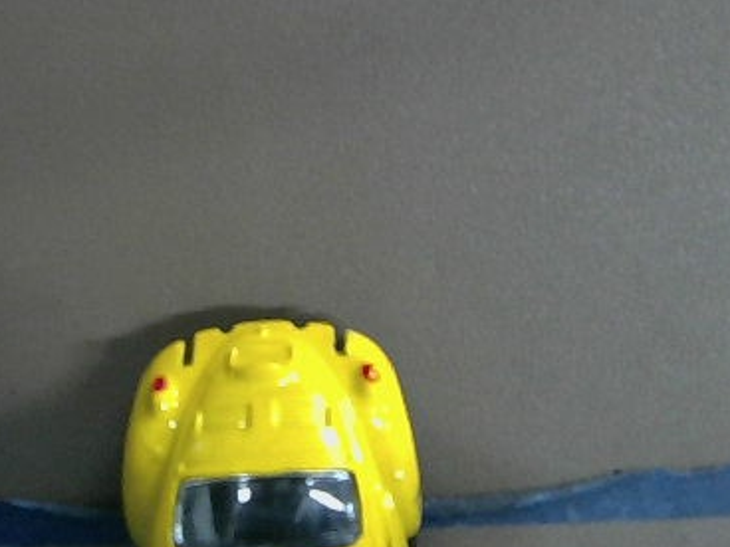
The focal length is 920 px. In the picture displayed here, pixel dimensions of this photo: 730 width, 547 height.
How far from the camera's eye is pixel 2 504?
0.164 meters

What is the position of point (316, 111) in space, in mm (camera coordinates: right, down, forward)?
(-8, -27, 153)

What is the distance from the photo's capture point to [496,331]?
16.3 centimetres

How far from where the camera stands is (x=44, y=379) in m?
0.160

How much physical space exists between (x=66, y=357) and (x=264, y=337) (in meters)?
0.040

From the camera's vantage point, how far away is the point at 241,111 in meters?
0.152

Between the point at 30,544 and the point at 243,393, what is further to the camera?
the point at 30,544

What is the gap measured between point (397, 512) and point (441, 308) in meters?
0.036

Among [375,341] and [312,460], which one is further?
[375,341]

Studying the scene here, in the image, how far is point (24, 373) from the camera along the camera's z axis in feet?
0.522

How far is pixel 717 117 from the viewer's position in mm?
158

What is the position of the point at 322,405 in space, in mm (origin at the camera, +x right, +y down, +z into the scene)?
(-6, 20, 138)

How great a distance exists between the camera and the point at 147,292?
157 millimetres

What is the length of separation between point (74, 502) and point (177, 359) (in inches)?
1.59

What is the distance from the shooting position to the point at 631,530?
173 millimetres

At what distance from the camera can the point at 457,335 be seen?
0.163 meters

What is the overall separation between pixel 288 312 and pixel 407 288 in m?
0.021

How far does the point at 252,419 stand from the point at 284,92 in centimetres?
5.4

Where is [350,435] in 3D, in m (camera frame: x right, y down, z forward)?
(-0.002, 0.024, 0.138)

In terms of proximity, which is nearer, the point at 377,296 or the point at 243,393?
the point at 243,393
